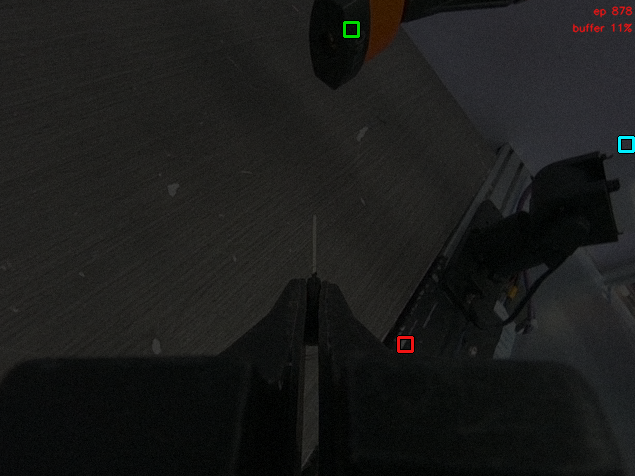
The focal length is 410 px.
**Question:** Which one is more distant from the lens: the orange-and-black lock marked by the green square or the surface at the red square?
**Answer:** Between the orange-and-black lock marked by the green square and the surface at the red square, the object deeper in the scene is the surface at the red square.

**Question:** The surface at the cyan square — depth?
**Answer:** From where the picture was taken, the surface at the cyan square is about 61.7 centimeters away.

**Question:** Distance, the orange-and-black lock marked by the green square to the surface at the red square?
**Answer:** The actual distance between the orange-and-black lock marked by the green square and the surface at the red square is close to 26.1 centimeters.

